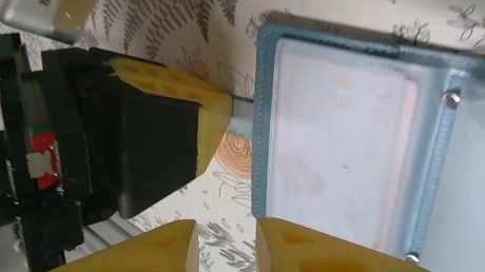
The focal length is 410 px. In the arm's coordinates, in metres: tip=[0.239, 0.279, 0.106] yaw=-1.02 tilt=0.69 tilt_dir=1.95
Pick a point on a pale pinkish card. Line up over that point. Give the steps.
Pale pinkish card: at (335, 133)
Where the gripper would land: (366, 115)
Offset right in the picture ≈ -0.012 m
Offset up in the picture ≈ -0.012 m
Picture right, in the arm's axes = (cos(yaw), sin(yaw)) = (cos(-1.02), sin(-1.02)) = (0.523, -0.852)
Picture up, in the arm's axes = (-sin(yaw), cos(yaw)) = (0.852, 0.523)
Move = offset right × picture right + offset up × picture up = -0.012 × (0.523, -0.852) + (-0.012) × (0.852, 0.523) = (-0.017, 0.004) m
New position = tip + move = (0.239, 0.279) + (-0.017, 0.004) = (0.222, 0.283) m
Distance to move = √((-0.017)² + 0.004²) = 0.017 m
Lined up before moving (within 0.02 m)? 0.017 < 0.02, so yes
